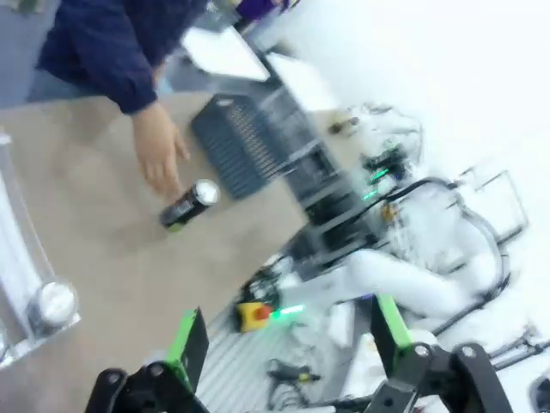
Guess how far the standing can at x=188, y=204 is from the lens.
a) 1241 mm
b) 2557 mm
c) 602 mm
c
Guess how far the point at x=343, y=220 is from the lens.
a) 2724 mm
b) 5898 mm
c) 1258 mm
a
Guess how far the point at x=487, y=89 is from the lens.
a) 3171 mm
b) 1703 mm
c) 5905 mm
a
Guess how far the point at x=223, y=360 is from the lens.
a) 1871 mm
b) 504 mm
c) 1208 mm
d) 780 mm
d
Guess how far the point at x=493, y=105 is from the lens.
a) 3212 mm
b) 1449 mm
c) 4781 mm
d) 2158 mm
a
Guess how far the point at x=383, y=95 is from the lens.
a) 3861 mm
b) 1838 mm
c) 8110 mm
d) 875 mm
a
